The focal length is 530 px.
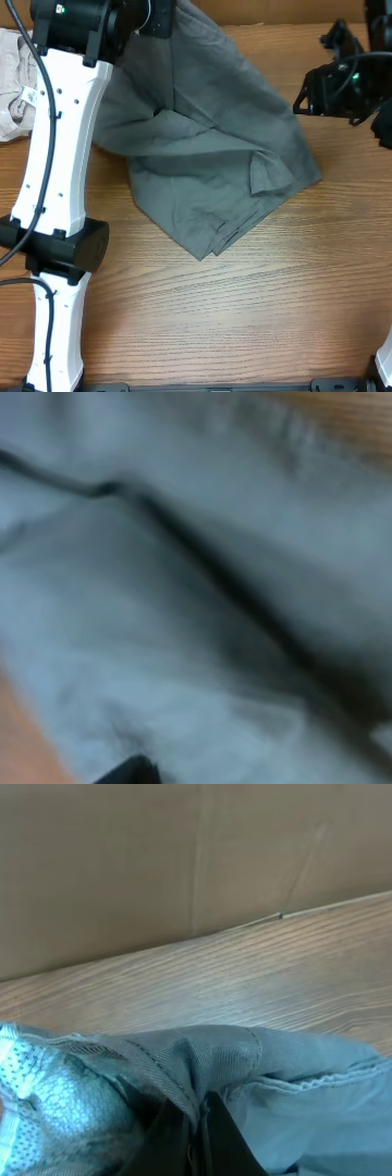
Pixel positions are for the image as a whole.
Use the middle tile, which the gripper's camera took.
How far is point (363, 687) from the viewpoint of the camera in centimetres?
22.8

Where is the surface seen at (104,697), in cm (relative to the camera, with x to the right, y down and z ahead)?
(-4.3, 5.4, 27.4)

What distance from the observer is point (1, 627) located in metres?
0.293

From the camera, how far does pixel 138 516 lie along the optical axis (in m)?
0.241

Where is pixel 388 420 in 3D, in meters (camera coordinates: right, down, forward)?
(0.089, -0.078, 0.233)

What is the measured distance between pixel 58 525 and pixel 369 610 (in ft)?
0.476

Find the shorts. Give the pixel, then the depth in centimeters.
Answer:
[172,597], 24.2 centimeters

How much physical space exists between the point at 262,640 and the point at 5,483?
5.40 inches

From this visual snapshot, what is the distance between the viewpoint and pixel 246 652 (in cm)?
23.7

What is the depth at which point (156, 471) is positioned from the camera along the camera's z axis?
23.0cm

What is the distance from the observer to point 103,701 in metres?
0.276

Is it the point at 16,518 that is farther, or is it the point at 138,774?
the point at 16,518

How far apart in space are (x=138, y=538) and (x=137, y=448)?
3.9cm

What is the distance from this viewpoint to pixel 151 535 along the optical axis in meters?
0.241

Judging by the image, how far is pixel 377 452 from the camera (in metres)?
0.238

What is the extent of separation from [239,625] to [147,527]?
59 millimetres

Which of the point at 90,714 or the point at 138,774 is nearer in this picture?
the point at 138,774

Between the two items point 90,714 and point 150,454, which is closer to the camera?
point 150,454
